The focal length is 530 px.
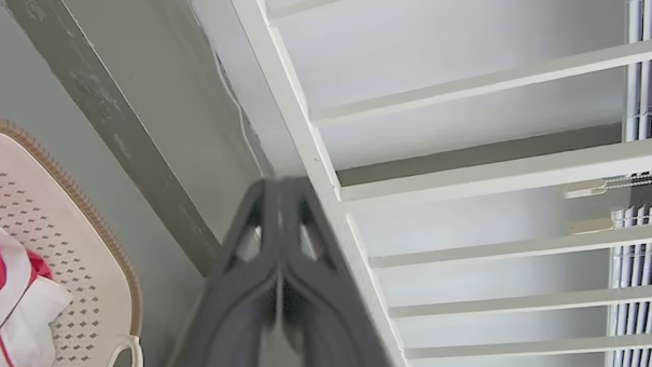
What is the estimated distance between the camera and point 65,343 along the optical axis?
1.747ft

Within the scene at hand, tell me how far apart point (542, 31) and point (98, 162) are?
0.821 m

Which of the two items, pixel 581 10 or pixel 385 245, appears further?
pixel 385 245

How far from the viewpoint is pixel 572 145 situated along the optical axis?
3.868ft

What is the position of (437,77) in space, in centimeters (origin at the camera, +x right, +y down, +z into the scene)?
(22.2, -21.7, 109.5)

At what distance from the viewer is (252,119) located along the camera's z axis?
1.127m

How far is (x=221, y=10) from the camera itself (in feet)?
3.228

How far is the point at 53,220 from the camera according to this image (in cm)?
49.5

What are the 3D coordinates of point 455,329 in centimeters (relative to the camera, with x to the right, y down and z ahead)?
(31.3, 35.8, 135.3)

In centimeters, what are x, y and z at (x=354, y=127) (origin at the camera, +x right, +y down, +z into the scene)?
(6.0, -12.6, 119.3)

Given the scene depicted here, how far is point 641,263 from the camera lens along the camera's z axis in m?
1.101

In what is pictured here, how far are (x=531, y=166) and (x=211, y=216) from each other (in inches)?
21.47

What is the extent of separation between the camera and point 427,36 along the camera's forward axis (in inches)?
40.73

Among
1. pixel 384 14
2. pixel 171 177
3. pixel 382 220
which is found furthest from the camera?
pixel 382 220

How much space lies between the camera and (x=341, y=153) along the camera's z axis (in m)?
1.256

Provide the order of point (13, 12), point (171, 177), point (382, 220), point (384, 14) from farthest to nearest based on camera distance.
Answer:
point (382, 220)
point (384, 14)
point (171, 177)
point (13, 12)

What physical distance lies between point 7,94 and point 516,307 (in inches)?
41.76

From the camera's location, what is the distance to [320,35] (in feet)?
3.419

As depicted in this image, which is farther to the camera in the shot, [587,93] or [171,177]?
[587,93]

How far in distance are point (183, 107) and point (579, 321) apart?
1.033 m

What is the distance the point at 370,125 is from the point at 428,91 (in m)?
0.355

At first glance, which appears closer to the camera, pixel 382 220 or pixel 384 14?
pixel 384 14

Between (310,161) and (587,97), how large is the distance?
590mm
